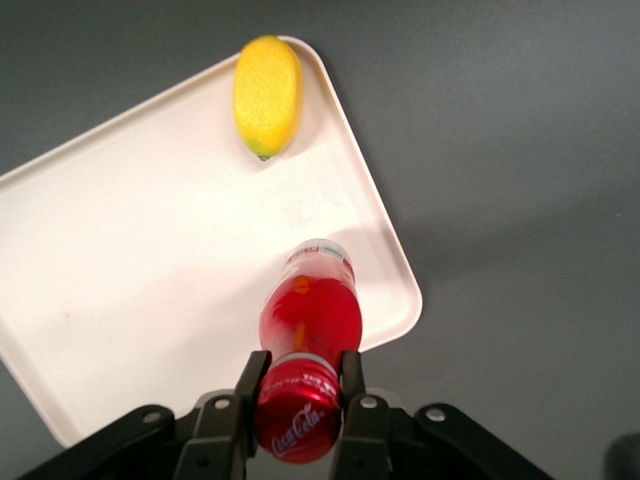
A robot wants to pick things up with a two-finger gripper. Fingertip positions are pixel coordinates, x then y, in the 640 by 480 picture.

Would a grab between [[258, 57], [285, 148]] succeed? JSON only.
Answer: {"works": false, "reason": "too_narrow"}

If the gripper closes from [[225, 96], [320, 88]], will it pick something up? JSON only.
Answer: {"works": true}

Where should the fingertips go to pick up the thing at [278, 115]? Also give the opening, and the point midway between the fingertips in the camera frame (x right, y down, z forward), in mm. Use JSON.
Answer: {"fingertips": [[227, 102], [318, 105]], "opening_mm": 70, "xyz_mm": [-40, -106, 297]}

